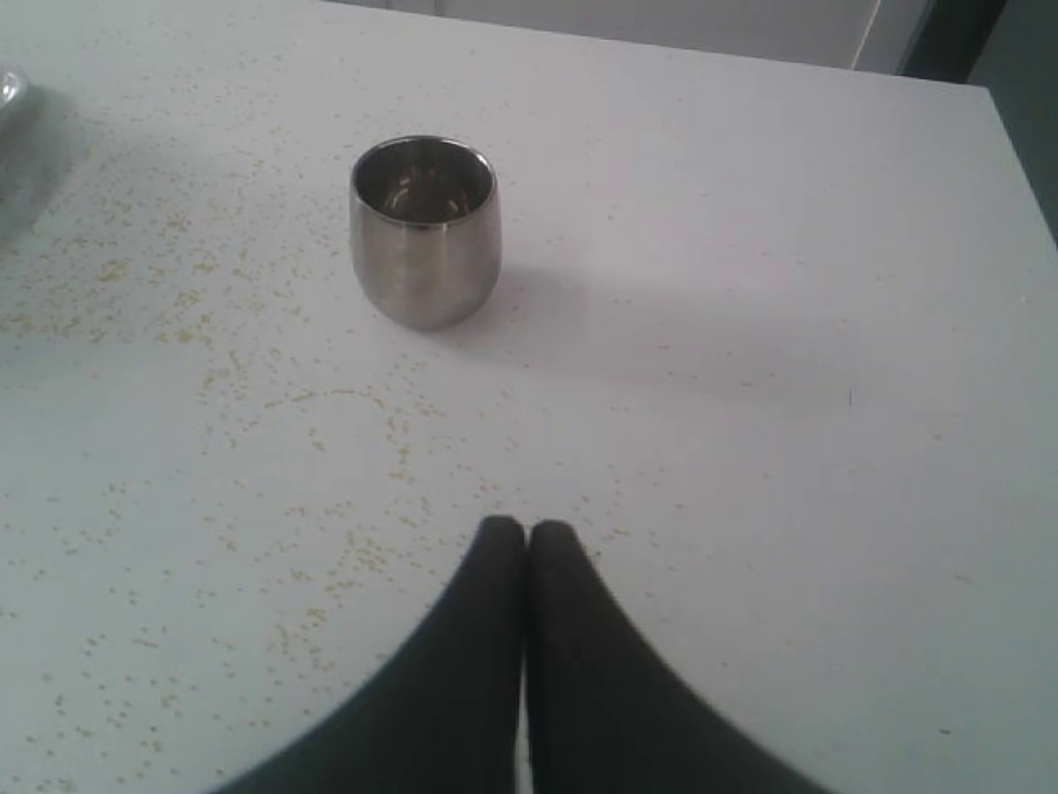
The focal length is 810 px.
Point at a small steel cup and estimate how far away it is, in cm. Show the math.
Position in the image: (424, 194)
Edge pixels: (425, 136), (425, 330)
Span in pixels = 330 - 136 = 194 px
Real span ≈ 9.4 cm
Distance from the camera = focal length * real span / span in pixels = 810 * 9.4 / 194 = 39.2 cm
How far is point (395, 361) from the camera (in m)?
0.407
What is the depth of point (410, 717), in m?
0.068
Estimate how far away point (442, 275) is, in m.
0.381
